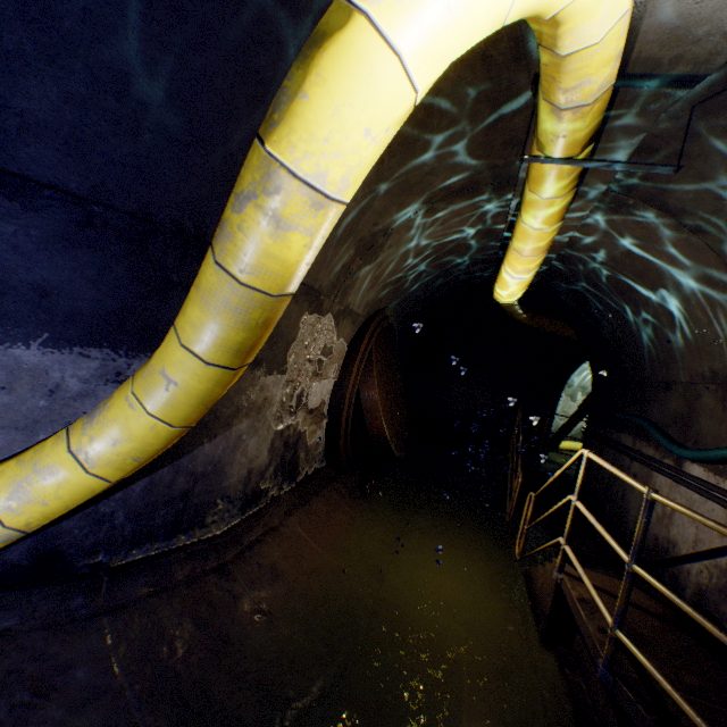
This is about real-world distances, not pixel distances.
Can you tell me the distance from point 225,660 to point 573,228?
5.58 meters

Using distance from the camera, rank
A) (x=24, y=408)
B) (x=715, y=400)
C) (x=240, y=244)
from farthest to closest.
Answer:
1. (x=715, y=400)
2. (x=24, y=408)
3. (x=240, y=244)

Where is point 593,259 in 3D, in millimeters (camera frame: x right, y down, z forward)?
(3283, -1483, 5188)

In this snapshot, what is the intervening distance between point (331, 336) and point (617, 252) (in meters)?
3.83

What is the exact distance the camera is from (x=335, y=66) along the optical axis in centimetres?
118

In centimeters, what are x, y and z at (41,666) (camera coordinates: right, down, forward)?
(-198, 186, 224)

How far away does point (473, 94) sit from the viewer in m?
2.70

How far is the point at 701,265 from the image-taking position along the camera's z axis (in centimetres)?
364

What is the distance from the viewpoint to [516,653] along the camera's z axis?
12.4 ft

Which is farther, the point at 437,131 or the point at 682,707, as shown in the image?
the point at 437,131

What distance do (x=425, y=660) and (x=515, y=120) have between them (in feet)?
15.9

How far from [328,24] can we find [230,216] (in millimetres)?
738

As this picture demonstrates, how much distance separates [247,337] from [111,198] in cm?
143

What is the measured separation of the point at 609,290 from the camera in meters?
5.60

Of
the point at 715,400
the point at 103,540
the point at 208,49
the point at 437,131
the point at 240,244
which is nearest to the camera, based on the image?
the point at 240,244

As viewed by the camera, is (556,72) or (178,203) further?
(178,203)

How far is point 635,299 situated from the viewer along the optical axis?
513cm

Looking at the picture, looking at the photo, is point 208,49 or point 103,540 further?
point 103,540

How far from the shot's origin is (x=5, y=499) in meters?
1.82

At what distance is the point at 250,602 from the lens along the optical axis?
3.24 m

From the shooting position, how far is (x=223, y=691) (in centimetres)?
255

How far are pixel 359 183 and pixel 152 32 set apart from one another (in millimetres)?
1533

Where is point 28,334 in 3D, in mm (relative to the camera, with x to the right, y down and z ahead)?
(-2037, -176, 2213)
